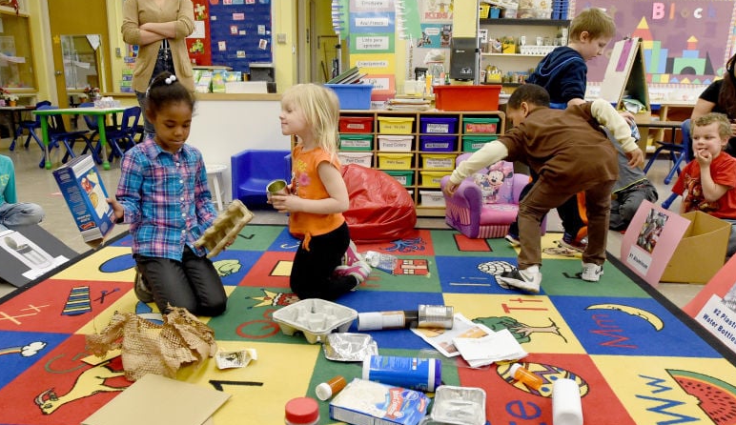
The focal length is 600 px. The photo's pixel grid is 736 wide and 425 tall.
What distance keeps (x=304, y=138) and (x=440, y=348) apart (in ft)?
3.82

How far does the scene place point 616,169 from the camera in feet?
10.2

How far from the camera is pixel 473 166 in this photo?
9.96 ft

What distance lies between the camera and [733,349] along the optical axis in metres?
2.38

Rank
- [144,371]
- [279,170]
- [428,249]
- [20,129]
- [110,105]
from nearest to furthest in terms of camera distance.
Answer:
[144,371]
[428,249]
[279,170]
[110,105]
[20,129]

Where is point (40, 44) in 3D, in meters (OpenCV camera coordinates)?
(-5.22, -2.67, 9.71)

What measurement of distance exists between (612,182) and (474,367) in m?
1.45

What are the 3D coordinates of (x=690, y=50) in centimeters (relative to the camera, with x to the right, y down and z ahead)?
(476, -237, 894)

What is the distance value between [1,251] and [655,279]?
139 inches

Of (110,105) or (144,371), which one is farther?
(110,105)

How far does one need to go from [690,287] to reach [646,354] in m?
1.07

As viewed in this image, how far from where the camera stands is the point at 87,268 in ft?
11.1

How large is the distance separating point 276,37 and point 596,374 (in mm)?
8010

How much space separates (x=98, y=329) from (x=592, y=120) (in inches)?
103

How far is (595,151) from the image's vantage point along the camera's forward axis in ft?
9.88

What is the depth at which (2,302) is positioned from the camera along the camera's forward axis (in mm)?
2820

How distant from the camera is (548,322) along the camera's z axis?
2.66 metres

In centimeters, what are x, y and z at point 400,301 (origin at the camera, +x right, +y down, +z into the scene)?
(16, 44, 290)

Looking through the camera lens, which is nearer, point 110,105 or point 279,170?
point 279,170

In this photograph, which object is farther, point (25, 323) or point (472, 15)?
point (472, 15)

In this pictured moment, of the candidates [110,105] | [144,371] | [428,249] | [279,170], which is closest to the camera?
[144,371]

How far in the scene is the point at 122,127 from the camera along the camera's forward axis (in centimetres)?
776

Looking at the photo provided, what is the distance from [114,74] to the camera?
964cm
